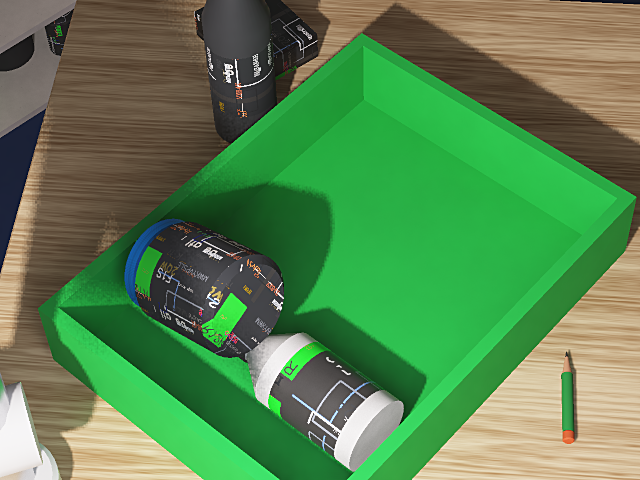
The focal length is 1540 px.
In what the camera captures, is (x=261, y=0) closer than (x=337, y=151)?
Yes

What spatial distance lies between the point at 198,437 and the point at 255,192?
11.72 inches

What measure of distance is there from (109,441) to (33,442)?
5.51 inches

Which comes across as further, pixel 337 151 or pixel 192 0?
pixel 192 0

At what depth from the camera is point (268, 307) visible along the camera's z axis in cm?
120.7

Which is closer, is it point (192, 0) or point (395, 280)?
point (395, 280)

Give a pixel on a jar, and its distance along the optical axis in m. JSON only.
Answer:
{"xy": [205, 286], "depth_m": 1.166}

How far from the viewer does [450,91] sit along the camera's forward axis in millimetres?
1358

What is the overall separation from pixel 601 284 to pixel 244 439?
337mm

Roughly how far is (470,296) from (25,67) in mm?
1470

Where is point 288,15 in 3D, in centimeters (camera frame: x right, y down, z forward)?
(-3.0, -21.6, 148.2)

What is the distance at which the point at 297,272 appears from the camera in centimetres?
133.2

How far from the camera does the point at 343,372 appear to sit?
1.19 m

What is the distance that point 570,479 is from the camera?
1.21 m

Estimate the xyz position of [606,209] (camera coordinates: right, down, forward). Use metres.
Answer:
(0.242, -0.026, 1.300)

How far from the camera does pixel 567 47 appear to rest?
4.889 ft

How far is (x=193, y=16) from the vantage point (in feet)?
5.02

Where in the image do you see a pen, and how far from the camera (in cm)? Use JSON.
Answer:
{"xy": [567, 403], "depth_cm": 123.7}

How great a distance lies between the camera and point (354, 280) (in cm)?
132.5
